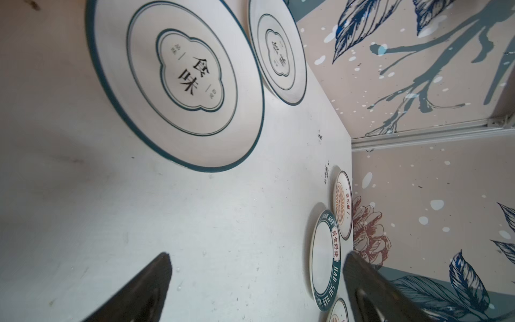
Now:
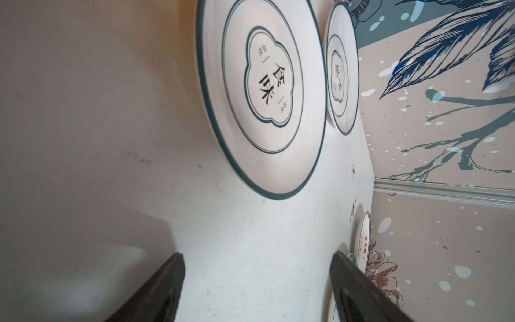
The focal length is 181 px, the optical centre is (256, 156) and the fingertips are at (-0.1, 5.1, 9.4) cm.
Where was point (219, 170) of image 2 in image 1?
[153, 158]
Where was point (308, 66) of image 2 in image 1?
[235, 52]
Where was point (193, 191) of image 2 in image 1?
[130, 178]
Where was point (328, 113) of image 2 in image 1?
[268, 89]
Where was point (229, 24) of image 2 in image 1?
[131, 36]
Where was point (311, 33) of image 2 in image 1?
[230, 23]
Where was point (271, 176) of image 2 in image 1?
[210, 154]
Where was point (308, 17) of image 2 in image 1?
[222, 10]
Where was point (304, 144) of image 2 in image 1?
[244, 121]
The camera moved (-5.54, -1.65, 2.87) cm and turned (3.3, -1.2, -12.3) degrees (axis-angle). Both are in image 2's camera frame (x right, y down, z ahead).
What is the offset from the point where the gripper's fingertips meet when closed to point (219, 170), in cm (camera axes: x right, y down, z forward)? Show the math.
In image 1: (153, 158)
Lens distortion: small
Without the rotation = (153, 158) rotated by (-3.3, 1.2, 12.3) degrees = (159, 147)
Disparity in x = 159 − 219 = -60 px
Pixels from centre = 159 − 256 = -97 px
Depth = (focal length × move right − pixels from centre × move ahead) ÷ disparity = (181 × (-5.54) − (-97) × 2.87) ÷ (-60) = (-1002.74 − (-278.39)) ÷ (-60) = -724.35 ÷ (-60) = 12.1 cm
Right of the camera = (x − centre x) × depth ÷ focal length = (219 − 256) × 12.1 ÷ 181 = -2.5 cm
Down from the camera = (y − centre y) × depth ÷ focal length = (170 − 156) × 12.1 ÷ 181 = 0.9 cm
Offset = (right, down, depth) − fingertips = (-2.5, 0.9, 12.1) − (-0.1, 5.1, 9.4) = (-2.4, -4.2, 2.7) cm
Between the fingers? no
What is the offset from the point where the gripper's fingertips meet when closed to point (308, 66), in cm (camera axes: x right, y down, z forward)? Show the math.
In image 1: (235, 52)
Lens distortion: small
Without the rotation = (235, 52) rotated by (-3.3, 1.2, 12.3) degrees = (260, 64)
Disparity in x = 260 − 308 = -48 px
Pixels from centre = 260 − 256 = 4 px
Depth = (focal length × move right − pixels from centre × move ahead) ÷ disparity = (181 × (-5.54) − 4 × 2.87) ÷ (-48) = (-1002.74 − 11.48) ÷ (-48) = -1014.22 ÷ (-48) = 21.1 cm
Right of the camera ≈ 6.0 cm
Down from the camera ≈ -9.8 cm
Offset = (right, down, depth) − fingertips = (6.0, -9.8, 21.1) − (-0.1, 5.1, 9.4) = (6.1, -14.9, 11.7) cm
Between the fingers? no
